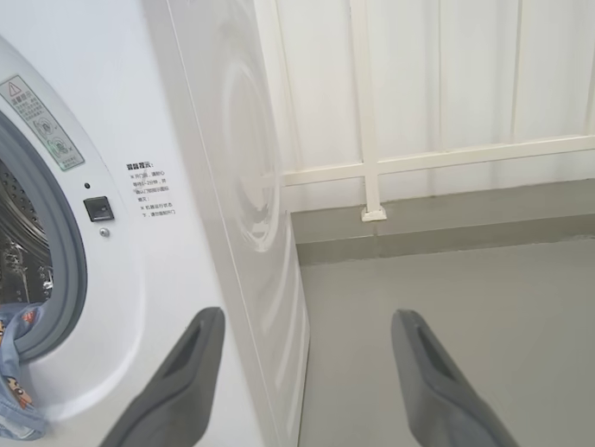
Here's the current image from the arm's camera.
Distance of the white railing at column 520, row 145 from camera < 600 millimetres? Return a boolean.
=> false
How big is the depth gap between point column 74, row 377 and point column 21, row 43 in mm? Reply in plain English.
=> 146 millimetres, approximately.
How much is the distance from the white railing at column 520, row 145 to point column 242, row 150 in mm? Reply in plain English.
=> roughly 1001 millimetres
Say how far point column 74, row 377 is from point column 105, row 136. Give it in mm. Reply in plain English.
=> About 299 millimetres.
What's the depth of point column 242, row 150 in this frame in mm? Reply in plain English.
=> The camera is 525 millimetres from point column 242, row 150.
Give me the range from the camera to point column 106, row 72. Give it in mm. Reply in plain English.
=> Somewhere near 329 millimetres.
